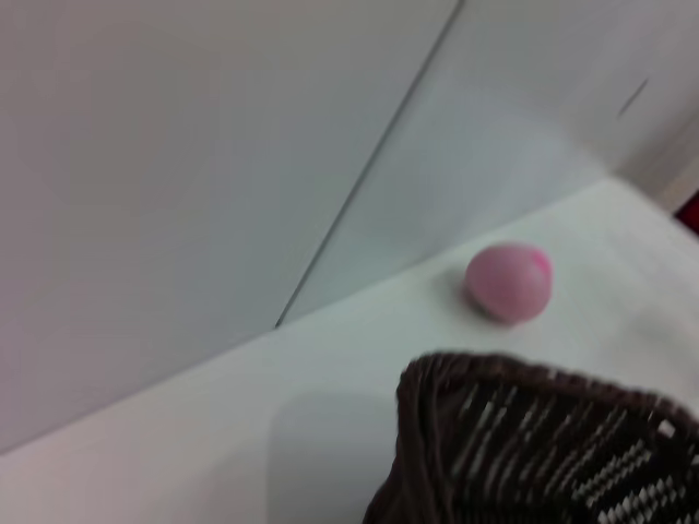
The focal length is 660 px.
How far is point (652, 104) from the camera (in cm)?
67.9
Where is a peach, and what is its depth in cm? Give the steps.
Pixel: (508, 282)
Endpoints: (462, 283), (552, 283)
Size in pixels = 552 - 462 = 90 px
Real size: about 6.6 cm
Depth = focal length * real size / size in pixels = 660 * 6.6 / 90 = 48.4 cm
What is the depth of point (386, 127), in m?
0.321
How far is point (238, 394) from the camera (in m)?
0.368
